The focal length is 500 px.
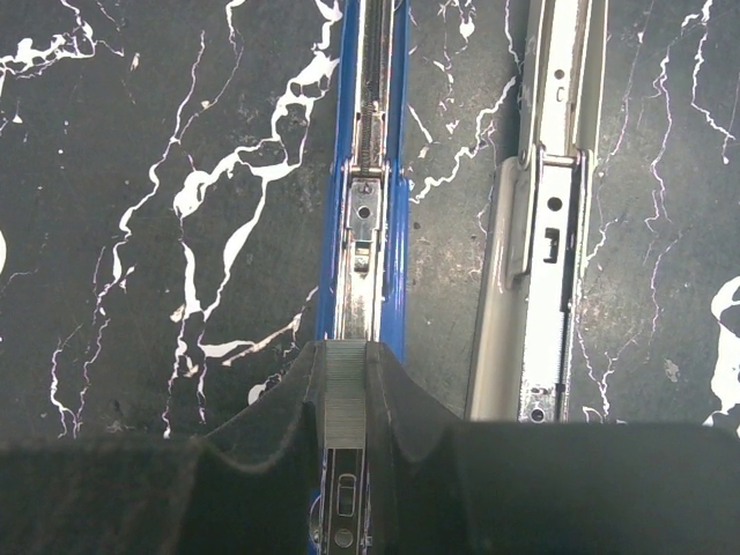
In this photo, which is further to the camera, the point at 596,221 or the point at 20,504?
the point at 596,221

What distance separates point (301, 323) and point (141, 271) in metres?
0.069

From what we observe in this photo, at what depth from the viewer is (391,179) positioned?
0.590 ft

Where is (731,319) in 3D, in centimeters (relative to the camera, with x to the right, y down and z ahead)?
(13.6, 1.6, 19.2)

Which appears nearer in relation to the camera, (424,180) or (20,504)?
(20,504)

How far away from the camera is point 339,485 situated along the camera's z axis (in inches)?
6.49

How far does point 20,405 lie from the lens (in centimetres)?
19.8

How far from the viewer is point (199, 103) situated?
0.207 metres

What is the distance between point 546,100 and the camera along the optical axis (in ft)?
0.592

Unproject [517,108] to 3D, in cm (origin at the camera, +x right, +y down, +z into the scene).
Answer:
(5.9, -6.8, 20.2)

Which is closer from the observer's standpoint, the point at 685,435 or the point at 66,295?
the point at 685,435

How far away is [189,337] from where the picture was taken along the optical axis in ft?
0.650

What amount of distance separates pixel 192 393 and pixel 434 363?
96 mm

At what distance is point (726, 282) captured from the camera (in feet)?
0.634

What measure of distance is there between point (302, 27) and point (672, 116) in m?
0.153

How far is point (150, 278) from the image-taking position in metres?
0.201

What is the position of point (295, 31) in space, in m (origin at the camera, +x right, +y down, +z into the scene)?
(-0.031, -0.103, 0.208)

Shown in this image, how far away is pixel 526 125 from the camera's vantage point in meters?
0.183

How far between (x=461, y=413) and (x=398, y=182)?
91 mm

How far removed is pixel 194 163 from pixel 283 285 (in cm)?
6.3

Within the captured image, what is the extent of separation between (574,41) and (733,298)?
114 mm
